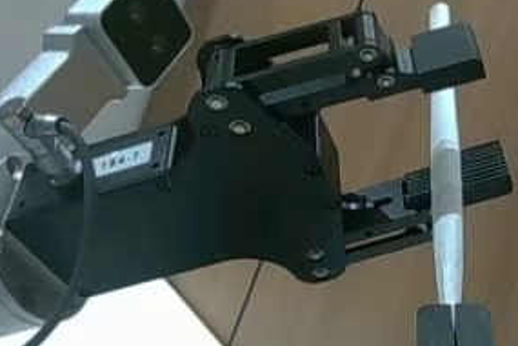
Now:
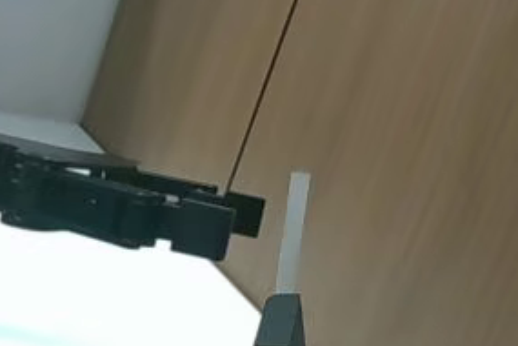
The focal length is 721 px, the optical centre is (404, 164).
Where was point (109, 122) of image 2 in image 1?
hidden
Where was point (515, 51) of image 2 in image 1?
out of view
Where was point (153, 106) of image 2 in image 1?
hidden
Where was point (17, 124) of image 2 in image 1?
hidden
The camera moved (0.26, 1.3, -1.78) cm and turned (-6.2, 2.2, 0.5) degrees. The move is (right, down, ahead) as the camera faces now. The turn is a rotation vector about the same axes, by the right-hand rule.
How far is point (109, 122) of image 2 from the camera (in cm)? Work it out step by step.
Same point in image 1: hidden, so can't triangulate
Depth by eye ≈ 93.9 cm
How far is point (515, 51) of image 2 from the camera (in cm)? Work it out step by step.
Same point in image 1: out of view, so can't triangulate
Depth by eye ≈ 51.1 cm
